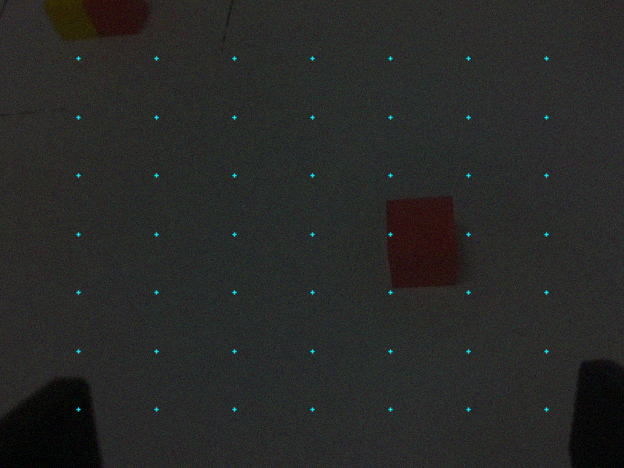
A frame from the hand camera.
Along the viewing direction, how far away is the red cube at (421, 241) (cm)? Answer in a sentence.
The z-distance from the camera to the red cube at (421, 241) is 33.9cm.

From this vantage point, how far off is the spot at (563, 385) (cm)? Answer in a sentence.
Looking through the camera, the spot at (563, 385) is about 32.1cm away.

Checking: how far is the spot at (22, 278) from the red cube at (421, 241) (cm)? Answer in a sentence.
The distance of the spot at (22, 278) from the red cube at (421, 241) is about 24.5cm.

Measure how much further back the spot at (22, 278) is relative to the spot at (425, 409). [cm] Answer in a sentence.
The depth offset of the spot at (22, 278) relative to the spot at (425, 409) is 7.7cm.

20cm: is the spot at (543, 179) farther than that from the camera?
yes

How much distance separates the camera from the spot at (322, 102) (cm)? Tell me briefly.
The depth of the spot at (322, 102) is 47.4cm.

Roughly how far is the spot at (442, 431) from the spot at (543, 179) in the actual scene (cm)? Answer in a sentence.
A string stretched from the spot at (442, 431) to the spot at (543, 179) would measure 17.7cm.

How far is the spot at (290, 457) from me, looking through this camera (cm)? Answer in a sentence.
The camera's distance to the spot at (290, 457) comes out to 31.2cm.

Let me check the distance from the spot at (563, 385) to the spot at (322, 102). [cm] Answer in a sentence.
The distance from the spot at (563, 385) to the spot at (322, 102) is 25.8cm.

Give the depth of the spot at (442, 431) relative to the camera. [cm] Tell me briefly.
The camera depth at the spot at (442, 431) is 31.3cm.

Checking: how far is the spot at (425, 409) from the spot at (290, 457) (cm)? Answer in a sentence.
Going straight from the spot at (425, 409) to the spot at (290, 457) covers 7.1cm.

